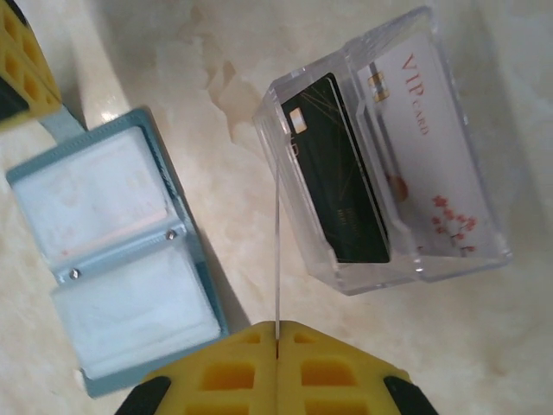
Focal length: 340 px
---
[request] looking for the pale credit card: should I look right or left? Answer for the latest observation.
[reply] right
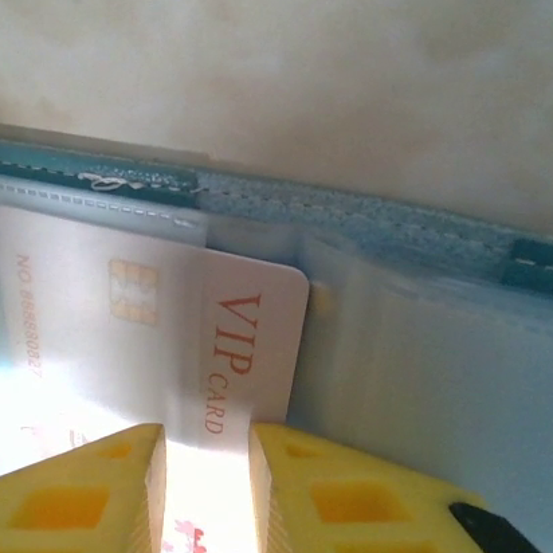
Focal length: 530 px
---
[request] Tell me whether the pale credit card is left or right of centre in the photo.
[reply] left
